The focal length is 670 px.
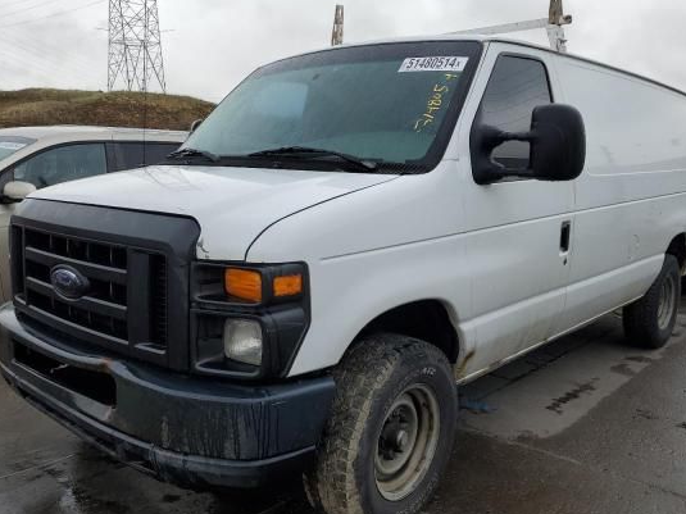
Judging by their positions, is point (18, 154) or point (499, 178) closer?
point (499, 178)

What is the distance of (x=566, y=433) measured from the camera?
158 inches

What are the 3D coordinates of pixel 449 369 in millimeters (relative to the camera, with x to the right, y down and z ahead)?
(469, 498, 2936)

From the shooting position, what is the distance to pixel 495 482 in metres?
3.35

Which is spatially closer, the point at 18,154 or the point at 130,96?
the point at 18,154

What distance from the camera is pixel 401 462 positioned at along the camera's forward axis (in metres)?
2.95

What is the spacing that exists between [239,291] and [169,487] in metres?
1.52

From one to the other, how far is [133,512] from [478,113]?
2420mm

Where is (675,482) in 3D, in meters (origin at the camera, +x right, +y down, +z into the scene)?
(1.71, 1.16, 3.41)

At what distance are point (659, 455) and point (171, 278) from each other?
9.75 ft

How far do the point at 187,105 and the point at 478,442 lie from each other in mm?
36280

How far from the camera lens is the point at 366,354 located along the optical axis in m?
2.62

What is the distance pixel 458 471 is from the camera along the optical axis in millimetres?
3469

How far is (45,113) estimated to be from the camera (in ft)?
103

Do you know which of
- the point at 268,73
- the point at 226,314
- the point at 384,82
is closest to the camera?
the point at 226,314

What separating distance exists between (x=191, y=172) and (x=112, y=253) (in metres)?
0.77

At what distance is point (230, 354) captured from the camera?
229 centimetres

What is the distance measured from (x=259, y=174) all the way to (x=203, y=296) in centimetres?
81

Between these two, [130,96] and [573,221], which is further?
[130,96]

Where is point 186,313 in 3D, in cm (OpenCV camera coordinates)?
(-53, 19, 227)

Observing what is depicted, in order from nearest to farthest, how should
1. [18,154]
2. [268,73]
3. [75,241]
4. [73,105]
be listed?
[75,241] → [268,73] → [18,154] → [73,105]

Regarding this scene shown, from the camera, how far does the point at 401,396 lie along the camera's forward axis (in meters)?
2.81

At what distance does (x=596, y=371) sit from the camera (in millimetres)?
5213
